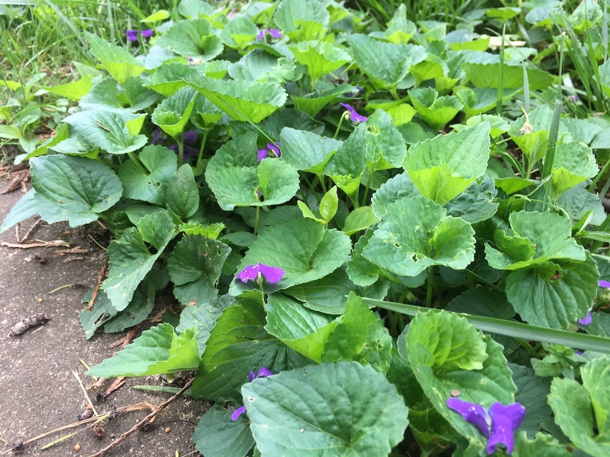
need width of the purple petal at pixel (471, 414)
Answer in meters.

0.007 m

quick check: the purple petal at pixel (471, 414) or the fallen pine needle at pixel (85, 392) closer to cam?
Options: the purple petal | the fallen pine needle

the purple petal

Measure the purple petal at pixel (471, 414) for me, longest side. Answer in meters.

0.019 m

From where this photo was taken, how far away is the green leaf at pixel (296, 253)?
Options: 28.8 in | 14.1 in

14.1 in

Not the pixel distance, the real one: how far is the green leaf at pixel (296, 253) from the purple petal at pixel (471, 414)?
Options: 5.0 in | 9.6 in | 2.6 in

5.0 in

